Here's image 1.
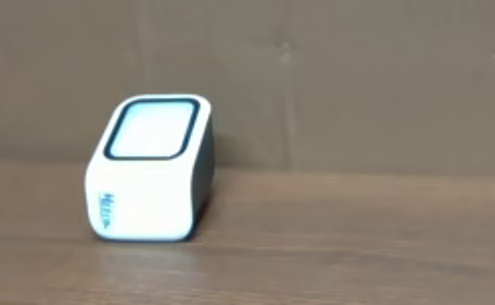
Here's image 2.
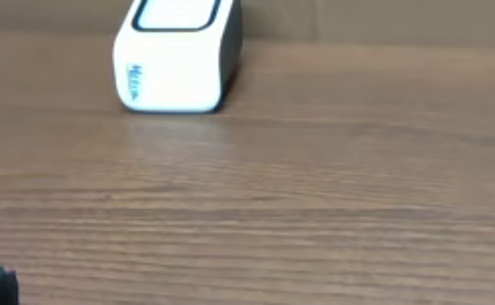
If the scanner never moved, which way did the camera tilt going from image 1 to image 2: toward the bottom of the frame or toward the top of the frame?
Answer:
Toward the bottom of the frame
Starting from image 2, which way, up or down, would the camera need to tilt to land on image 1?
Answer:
Up
